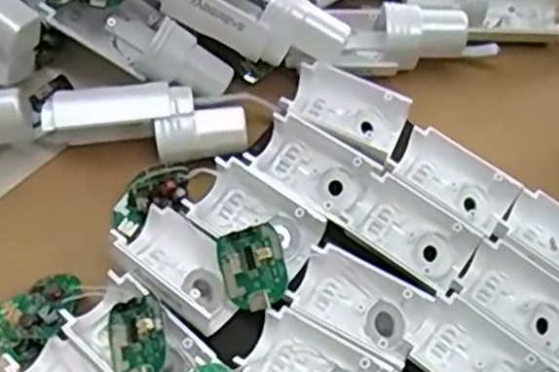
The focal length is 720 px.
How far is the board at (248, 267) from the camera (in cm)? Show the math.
Endpoints: (242, 229), (264, 309)
Actual size ~ 3.5 cm
Size in the image = sqrt((264 - 242)**2 + (309 - 229)**2) = 83 px
Distance from the camera = focal length * actual size / size in the image = 720 * 3.5 / 83 = 30.4 cm
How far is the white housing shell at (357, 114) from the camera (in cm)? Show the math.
Endpoints: (298, 84), (403, 127)
Actual size ~ 5.7 cm
Size in the image = sqrt((403 - 298)**2 + (127 - 84)**2) = 113 px
Distance from the camera = focal length * actual size / size in the image = 720 * 5.7 / 113 = 36.3 cm
